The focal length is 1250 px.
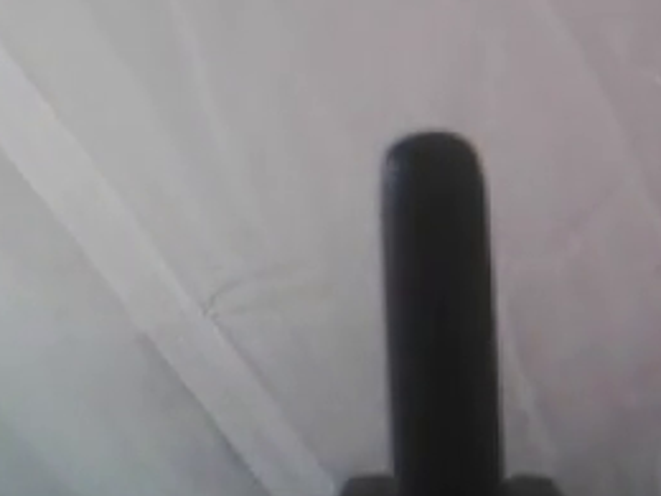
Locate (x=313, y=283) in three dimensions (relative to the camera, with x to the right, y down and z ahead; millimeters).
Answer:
(-8, 17, 598)

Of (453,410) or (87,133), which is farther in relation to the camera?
(87,133)

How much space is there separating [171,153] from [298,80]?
0.333 ft

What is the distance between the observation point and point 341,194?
545 millimetres

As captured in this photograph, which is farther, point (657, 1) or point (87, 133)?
point (87, 133)

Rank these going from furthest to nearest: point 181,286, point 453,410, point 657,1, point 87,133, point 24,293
point 24,293 → point 181,286 → point 87,133 → point 657,1 → point 453,410

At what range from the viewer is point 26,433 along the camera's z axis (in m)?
0.888

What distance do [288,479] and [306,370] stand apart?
0.112 m

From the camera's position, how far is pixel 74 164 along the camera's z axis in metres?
0.637

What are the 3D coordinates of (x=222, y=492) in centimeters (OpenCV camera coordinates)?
(-6.7, 15.2, 79.0)

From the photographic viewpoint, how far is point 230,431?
0.734 m

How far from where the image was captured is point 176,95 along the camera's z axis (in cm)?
56.0

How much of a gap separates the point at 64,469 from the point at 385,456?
1.033 feet

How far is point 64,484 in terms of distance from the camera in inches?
35.86

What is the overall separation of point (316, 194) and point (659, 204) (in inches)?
6.35

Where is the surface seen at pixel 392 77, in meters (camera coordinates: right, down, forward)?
(0.024, -0.066, 0.485)

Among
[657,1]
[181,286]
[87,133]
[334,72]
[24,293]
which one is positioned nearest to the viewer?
[657,1]

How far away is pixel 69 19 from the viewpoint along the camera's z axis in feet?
1.850

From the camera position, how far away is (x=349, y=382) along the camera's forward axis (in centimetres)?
63.9

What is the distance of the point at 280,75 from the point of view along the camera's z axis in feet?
1.694

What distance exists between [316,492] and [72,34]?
30.3 cm

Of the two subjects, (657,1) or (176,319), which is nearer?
(657,1)

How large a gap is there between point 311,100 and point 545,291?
126 millimetres
